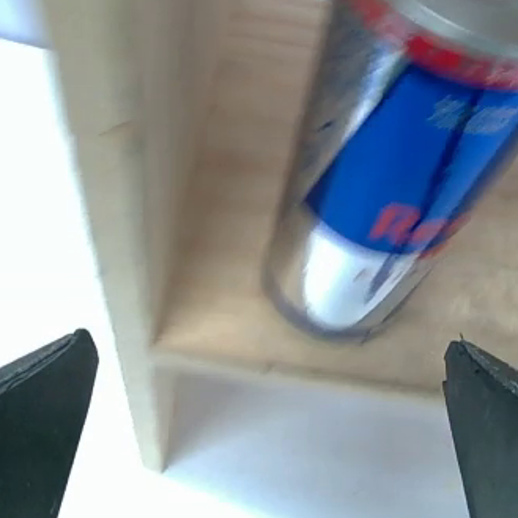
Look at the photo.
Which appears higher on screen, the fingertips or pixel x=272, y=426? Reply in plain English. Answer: The fingertips are higher in the photo.
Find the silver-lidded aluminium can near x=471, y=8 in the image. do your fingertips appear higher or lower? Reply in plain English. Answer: The fingertips are lower in the image.
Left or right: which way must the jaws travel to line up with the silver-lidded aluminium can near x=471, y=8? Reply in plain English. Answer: Right, that's it.
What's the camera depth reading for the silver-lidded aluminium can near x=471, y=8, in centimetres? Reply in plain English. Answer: It's roughly 11.7 centimetres from the lens.
